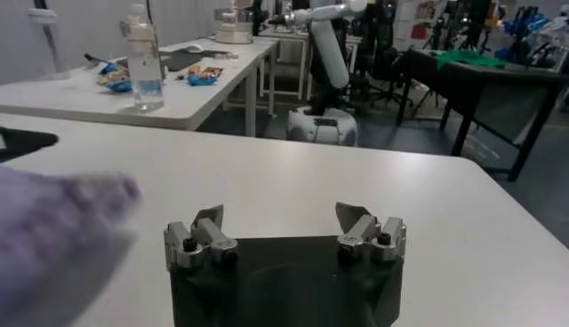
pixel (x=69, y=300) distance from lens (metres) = 0.262
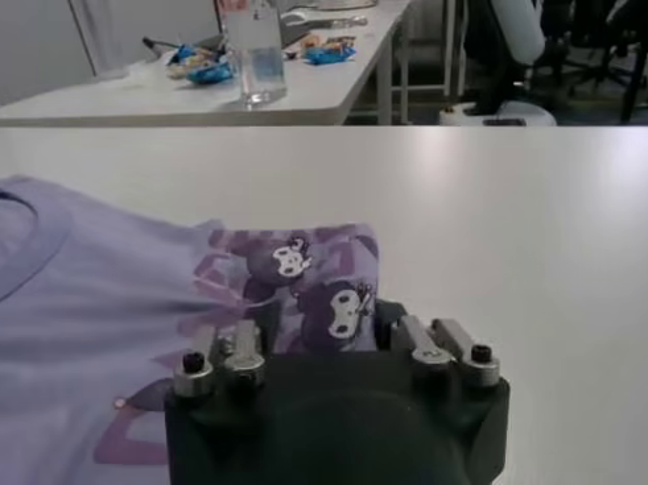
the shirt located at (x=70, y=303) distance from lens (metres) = 0.258
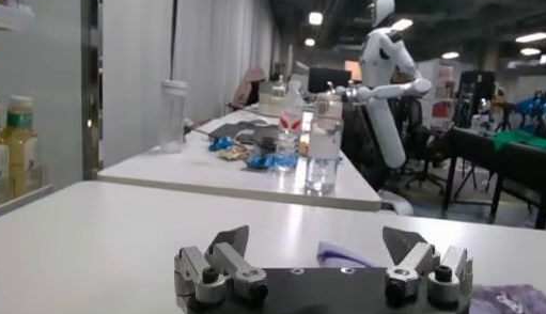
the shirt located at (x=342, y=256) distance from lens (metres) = 0.431
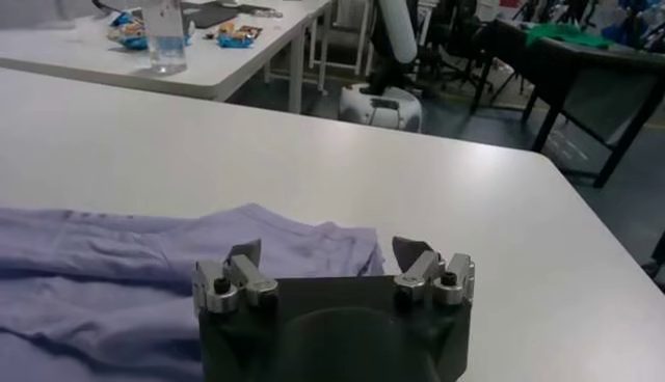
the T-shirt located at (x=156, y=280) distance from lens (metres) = 0.280
